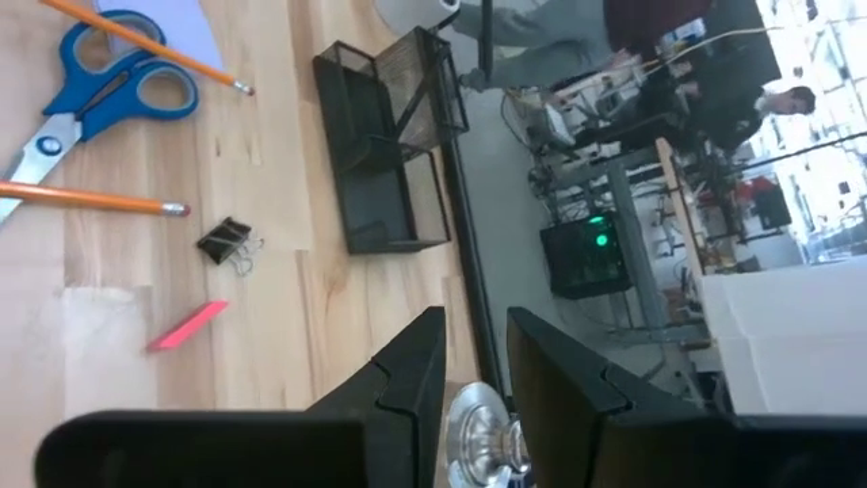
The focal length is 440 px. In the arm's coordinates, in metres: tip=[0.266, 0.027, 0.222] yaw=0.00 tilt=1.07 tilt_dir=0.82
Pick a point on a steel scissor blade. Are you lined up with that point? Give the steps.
Steel scissor blade: at (49, 144)
Going straight down, the gripper lands at: (123, 364)
Offset right in the picture ≈ -0.062 m
Offset up in the picture ≈ 0.117 m
Picture right, in the arm's axes = (cos(yaw), sin(yaw)) = (cos(0.00), sin(0.00)) = (1.000, 0.000)
Picture up, in the arm's axes = (-sin(yaw), cos(yaw)) = (0.000, 1.000)
Move = offset right × picture right + offset up × picture up = -0.062 × (1.000, 0.000) + 0.117 × (0.000, 1.000) = (-0.062, 0.117) m
New position = tip + move = (0.266, 0.027) + (-0.062, 0.117) = (0.204, 0.144) m
Length of the move = √((-0.062)² + 0.117²) = 0.132 m
Lined up (within 0.02 m)? 0.132 ≥ 0.02, so no
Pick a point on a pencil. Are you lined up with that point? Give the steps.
Pencil: at (157, 48)
Going straight down, the gripper lands at: (123, 364)
Offset right in the picture ≈ -0.027 m (measured in the arm's xy plane; from this camera angle, the point appears right of the landing spot)
Offset up in the picture ≈ 0.205 m
Picture right, in the arm's axes = (cos(yaw), sin(yaw)) = (cos(0.00), sin(0.00)) = (1.000, 0.000)
Picture up, in the arm's axes = (-sin(yaw), cos(yaw)) = (0.000, 1.000)
Move = offset right × picture right + offset up × picture up = -0.027 × (1.000, 0.000) + 0.205 × (0.000, 1.000) = (-0.027, 0.205) m
New position = tip + move = (0.266, 0.027) + (-0.027, 0.205) = (0.239, 0.232) m
Length of the move = √((-0.027)² + 0.205²) = 0.207 m
Lined up (within 0.02 m)? 0.207 ≥ 0.02, so no
